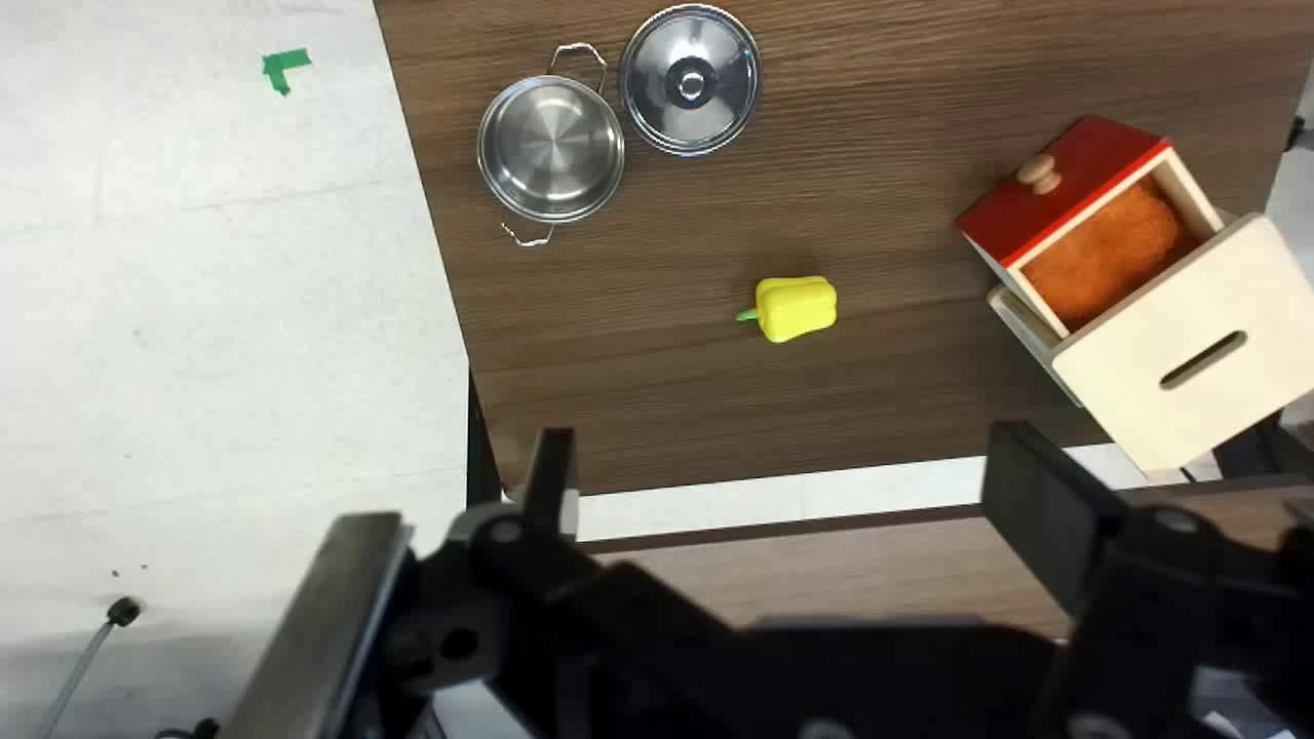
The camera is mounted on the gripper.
Operator: For a two-finger grasp, how wide is the yellow toy pepper located at 796,309?
Robot: I'd say 0.049 metres.
Operator: how long is the yellow toy pepper located at 796,309 actually, not in the image
Robot: I make the yellow toy pepper located at 796,309 about 0.077 metres.
Operator: How far is the yellow toy pepper located at 796,309 away from the open drawer located at 1080,177?
Robot: Best guess: 0.205 metres.
